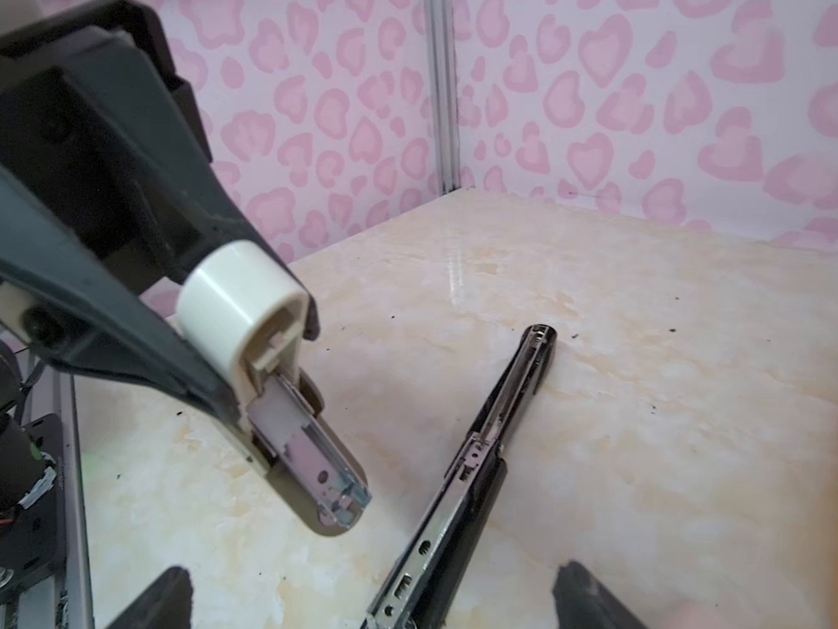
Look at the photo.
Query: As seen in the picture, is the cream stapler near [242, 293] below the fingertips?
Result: no
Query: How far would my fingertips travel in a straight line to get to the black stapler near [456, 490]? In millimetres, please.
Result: 183
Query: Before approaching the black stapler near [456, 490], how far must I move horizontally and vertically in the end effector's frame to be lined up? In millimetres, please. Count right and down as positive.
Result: 56, 108
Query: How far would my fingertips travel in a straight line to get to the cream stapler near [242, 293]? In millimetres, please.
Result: 65
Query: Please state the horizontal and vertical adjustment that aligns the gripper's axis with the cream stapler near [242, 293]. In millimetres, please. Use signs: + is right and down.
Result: -22, -60
